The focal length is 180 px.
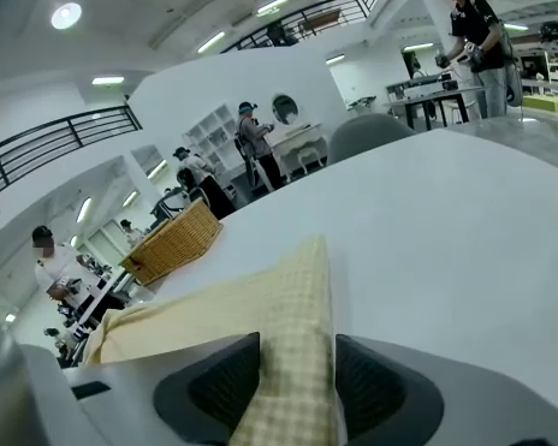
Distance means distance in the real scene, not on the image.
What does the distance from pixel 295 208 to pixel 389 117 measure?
56.8 centimetres

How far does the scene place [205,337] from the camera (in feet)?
0.457

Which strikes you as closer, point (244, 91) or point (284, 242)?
point (284, 242)

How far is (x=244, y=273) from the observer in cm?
23.6

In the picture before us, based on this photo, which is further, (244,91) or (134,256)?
(244,91)

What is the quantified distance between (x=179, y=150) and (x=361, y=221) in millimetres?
3121

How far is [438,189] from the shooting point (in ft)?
0.555

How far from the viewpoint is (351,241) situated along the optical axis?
181 millimetres

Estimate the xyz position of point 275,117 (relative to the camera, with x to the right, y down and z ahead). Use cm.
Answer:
(-8.6, -199.8, 325.2)

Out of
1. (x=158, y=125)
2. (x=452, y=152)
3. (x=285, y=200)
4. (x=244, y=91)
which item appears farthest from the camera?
(x=158, y=125)

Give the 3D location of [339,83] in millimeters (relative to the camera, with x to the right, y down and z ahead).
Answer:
(1687, -4250, 4660)

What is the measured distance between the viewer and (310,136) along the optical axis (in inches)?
119.61

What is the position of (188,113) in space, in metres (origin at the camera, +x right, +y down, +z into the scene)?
(-1.867, -2.256, 3.347)

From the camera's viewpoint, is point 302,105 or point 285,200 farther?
point 302,105

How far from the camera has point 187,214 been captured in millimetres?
369

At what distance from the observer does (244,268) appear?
24.7 centimetres

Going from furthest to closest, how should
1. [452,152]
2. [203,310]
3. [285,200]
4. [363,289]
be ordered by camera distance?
[285,200], [452,152], [203,310], [363,289]

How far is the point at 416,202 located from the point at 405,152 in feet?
0.615

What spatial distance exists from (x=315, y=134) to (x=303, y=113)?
1.826 ft

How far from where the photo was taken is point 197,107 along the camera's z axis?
10.751 feet

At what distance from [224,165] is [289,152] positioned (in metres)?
1.410

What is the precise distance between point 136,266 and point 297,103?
3621mm

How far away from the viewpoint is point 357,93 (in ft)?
15.293
